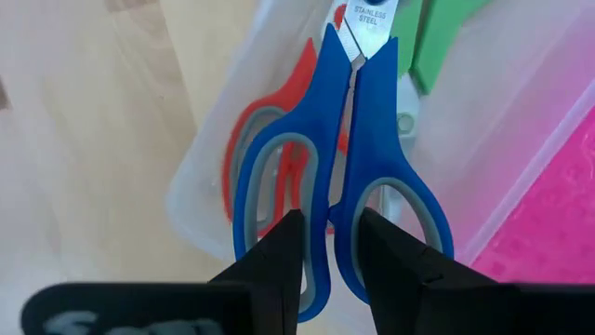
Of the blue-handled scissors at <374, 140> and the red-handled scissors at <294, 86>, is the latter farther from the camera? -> yes
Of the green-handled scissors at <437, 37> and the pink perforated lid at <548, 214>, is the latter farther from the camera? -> yes
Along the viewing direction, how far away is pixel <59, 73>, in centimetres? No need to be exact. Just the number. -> 15
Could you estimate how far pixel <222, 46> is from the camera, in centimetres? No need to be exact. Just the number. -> 15
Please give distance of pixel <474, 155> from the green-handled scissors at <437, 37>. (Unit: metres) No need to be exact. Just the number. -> 0.06
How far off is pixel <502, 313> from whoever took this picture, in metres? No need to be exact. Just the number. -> 0.04
